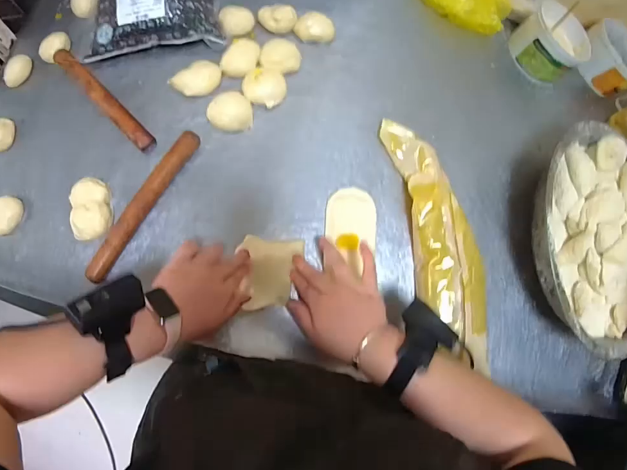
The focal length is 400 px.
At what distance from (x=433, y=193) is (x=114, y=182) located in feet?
1.405

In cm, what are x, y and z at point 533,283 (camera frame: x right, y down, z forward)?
(35.8, 6.7, 57.0)

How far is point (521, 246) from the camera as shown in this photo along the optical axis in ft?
1.888

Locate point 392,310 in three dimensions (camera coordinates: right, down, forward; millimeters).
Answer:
(110, 101, 531)

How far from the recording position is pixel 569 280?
0.583 m

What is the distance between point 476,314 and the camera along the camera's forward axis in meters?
0.509

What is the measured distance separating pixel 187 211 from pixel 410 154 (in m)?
0.312

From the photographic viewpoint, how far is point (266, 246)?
0.496m

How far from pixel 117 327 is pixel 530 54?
74.7 centimetres

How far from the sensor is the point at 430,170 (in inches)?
20.34

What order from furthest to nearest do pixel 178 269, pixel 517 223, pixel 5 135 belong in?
pixel 517 223 > pixel 5 135 > pixel 178 269

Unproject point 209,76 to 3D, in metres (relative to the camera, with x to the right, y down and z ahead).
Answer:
(-0.136, -0.223, 0.507)

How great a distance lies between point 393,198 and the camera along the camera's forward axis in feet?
1.805

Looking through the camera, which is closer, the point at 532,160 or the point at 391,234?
the point at 391,234

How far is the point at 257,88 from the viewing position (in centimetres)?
51.1

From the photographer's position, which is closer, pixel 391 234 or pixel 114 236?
pixel 114 236

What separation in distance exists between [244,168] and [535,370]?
21.87 inches

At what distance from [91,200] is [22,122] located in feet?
0.675

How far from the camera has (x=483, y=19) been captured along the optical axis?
1.877 ft

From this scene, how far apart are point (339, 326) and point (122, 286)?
0.230 metres

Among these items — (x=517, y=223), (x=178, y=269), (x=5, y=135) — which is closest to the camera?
(x=178, y=269)

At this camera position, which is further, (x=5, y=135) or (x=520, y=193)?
(x=520, y=193)

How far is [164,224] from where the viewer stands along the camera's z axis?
0.495 metres
